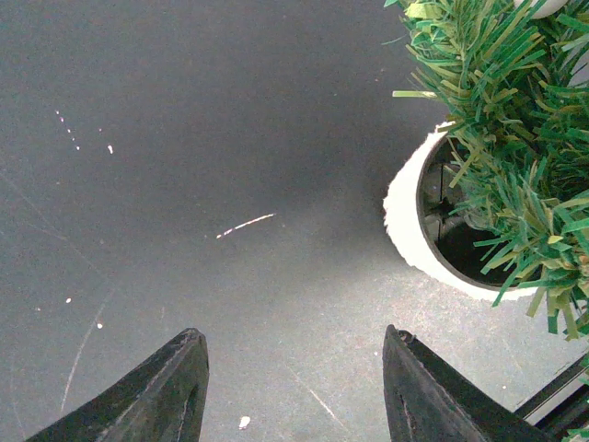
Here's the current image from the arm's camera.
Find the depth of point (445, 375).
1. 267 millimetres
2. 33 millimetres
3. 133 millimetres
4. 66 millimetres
4
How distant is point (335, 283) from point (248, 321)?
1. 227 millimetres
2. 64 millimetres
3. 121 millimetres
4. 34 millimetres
2
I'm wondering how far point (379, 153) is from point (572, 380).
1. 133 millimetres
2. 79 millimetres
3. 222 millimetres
3
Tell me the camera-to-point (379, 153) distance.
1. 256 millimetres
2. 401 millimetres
1
